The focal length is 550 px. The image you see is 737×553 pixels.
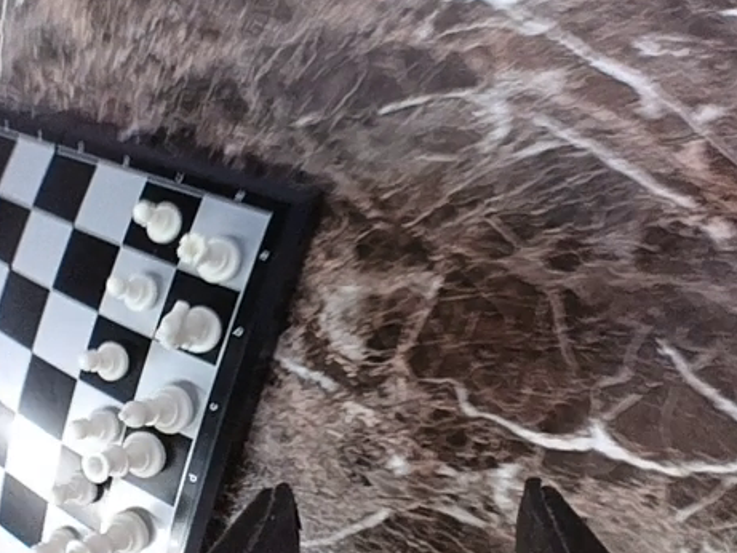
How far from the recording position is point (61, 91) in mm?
269

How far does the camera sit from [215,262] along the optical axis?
0.679ft

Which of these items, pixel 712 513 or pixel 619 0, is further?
pixel 619 0

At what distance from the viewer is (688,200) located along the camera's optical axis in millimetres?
206

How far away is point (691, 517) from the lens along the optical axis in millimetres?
185

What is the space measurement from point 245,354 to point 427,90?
0.137m

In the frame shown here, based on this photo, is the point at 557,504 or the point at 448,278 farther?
the point at 448,278

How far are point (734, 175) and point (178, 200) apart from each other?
0.808 ft

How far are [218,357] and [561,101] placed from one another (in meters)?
0.181

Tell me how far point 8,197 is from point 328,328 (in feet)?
0.604

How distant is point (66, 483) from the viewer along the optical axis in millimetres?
201

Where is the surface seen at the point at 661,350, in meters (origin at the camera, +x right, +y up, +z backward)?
(0.118, -0.032, -0.199)

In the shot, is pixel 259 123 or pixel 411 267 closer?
pixel 411 267

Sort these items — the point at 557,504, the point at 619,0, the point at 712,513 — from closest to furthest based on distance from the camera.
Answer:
1. the point at 557,504
2. the point at 712,513
3. the point at 619,0

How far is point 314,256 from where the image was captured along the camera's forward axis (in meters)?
0.229

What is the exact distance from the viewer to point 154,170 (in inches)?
9.07

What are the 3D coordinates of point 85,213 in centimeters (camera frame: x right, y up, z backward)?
(-13.3, 2.7, -23.3)

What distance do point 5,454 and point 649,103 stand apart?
1.140ft

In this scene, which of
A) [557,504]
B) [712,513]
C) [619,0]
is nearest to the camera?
[557,504]

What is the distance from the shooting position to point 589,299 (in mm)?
207

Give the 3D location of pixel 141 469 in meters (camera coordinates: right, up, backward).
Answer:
(-0.091, -0.078, -0.198)

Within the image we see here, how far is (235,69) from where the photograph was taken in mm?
250

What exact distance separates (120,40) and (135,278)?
14.9 centimetres
